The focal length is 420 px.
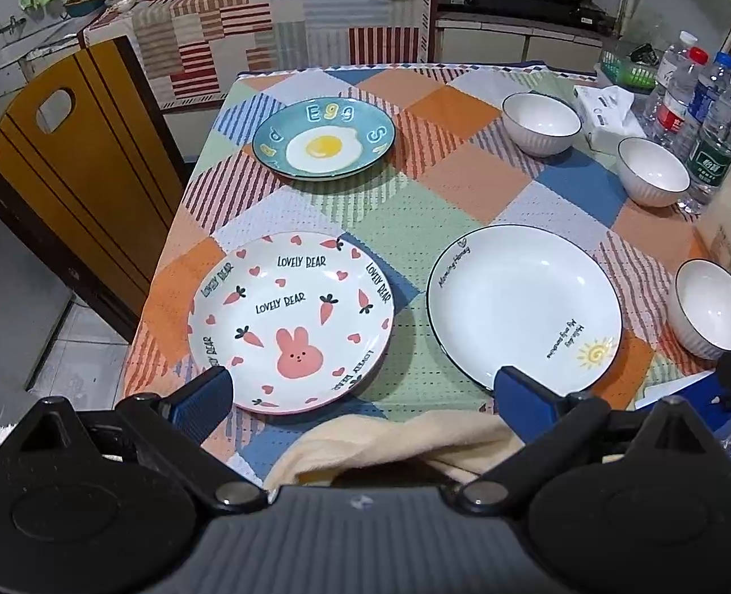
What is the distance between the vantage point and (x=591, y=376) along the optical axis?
1.104 feet

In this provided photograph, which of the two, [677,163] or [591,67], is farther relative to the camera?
[591,67]

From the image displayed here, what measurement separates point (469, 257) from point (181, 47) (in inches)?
55.58

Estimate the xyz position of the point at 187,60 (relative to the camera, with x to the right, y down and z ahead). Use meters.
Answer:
(-0.656, -0.862, 1.284)

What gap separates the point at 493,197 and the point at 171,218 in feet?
2.010

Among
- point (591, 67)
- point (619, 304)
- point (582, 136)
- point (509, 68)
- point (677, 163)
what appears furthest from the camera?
point (591, 67)

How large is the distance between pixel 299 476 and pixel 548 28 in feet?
5.285

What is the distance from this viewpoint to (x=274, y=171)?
0.544m

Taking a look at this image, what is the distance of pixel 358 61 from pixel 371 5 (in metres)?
0.226

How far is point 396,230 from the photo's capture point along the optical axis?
0.476 m

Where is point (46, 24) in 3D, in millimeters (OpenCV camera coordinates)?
(-1588, -1319, 1300)

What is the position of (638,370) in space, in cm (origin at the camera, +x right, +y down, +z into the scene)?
(27.3, 7.7, 35.6)

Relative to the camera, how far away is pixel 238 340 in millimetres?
393

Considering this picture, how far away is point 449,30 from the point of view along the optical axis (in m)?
1.239

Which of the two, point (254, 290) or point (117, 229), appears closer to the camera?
point (254, 290)

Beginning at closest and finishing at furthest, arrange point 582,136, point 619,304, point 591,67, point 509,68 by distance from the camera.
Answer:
point 619,304 < point 582,136 < point 509,68 < point 591,67

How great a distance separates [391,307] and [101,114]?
0.582 meters

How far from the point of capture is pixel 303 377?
37.0cm

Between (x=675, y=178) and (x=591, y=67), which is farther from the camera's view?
(x=591, y=67)

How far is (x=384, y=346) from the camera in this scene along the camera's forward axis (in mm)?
355

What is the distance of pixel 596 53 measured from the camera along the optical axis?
1.246 m

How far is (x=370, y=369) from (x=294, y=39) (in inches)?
52.90

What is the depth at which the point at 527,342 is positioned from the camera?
0.380m
